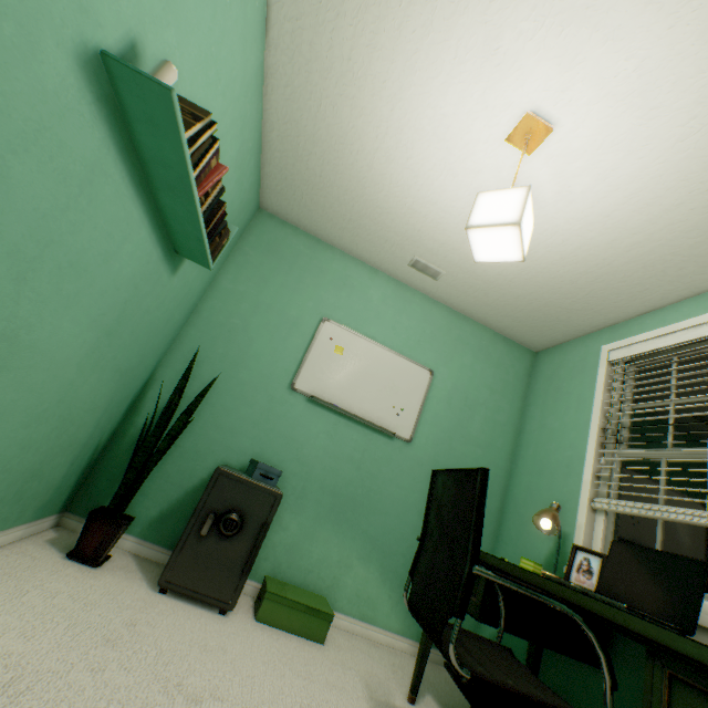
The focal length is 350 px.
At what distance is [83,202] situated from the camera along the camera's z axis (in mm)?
1105

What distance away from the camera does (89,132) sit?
39.6 inches

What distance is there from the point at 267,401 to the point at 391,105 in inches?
75.0

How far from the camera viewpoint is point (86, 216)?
114cm

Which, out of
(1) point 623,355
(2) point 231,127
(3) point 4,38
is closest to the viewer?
(3) point 4,38

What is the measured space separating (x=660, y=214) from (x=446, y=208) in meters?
1.06

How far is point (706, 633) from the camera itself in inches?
55.1

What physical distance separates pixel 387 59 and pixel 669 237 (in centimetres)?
166

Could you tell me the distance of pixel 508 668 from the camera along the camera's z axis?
1.19m

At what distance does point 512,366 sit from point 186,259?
106 inches

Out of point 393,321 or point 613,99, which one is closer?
point 613,99

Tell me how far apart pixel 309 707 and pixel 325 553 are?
1.00m

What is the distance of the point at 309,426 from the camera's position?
2.53 meters

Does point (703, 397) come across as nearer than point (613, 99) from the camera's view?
No

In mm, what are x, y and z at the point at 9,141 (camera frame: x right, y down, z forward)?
(-792, -489, 813)

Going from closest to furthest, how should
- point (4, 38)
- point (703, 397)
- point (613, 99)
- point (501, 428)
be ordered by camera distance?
point (4, 38)
point (613, 99)
point (703, 397)
point (501, 428)

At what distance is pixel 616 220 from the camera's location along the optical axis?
1.85m

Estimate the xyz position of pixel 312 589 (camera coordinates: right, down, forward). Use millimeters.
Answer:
(-266, 1505, 2266)

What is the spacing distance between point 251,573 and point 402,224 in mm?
2474

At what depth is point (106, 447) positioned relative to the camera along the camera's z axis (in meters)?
2.16

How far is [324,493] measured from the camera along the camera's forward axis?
95.9 inches

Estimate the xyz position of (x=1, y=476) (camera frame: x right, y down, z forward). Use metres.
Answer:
(-1.33, 0.46, 1.34)
